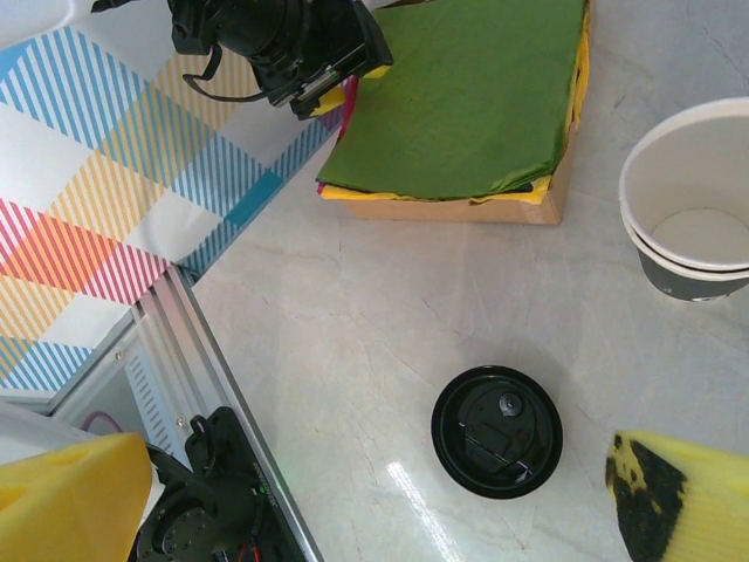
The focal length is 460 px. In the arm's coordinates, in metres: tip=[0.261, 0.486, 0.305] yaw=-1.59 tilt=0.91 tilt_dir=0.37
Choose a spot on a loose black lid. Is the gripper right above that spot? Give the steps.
Loose black lid: pixel (497, 432)
Spot straight below the gripper: (543, 454)
Gap right in the picture ≈ -0.031 m
Gap up in the picture ≈ 0.015 m
Picture right, in the arm's axes = (cos(yaw), sin(yaw)) = (cos(-1.59), sin(-1.59)) = (-0.019, -1.000)
Picture up, in the arm's axes = (-sin(yaw), cos(yaw)) = (1.000, -0.019)
Move = gap right × picture right + gap up × picture up = -0.031 × (-0.019, -1.000) + 0.015 × (1.000, -0.019) = (0.016, 0.031) m
Goal = tip + move = (0.261, 0.486) + (0.016, 0.031) = (0.277, 0.517) m
Distance to move = √(0.016² + 0.031²) = 0.035 m
Lined up (within 0.02 m)? 0.035 ≥ 0.02, so no
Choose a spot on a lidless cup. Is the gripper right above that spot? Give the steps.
Lidless cup: pixel (692, 283)
Spot straight below the gripper: (543, 454)
Gap right in the picture ≈ 0.097 m
Gap up in the picture ≈ 0.087 m
Picture right, in the arm's axes = (cos(yaw), sin(yaw)) = (cos(-1.59), sin(-1.59)) = (-0.019, -1.000)
Picture up, in the arm's axes = (-sin(yaw), cos(yaw)) = (1.000, -0.019)
Move = gap right × picture right + gap up × picture up = 0.097 × (-0.019, -1.000) + 0.087 × (1.000, -0.019) = (0.085, -0.099) m
Goal = tip + move = (0.261, 0.486) + (0.085, -0.099) = (0.346, 0.387) m
Distance to move = √(0.085² + (-0.099)²) = 0.130 m
Lined up (within 0.02 m)? 0.130 ≥ 0.02, so no
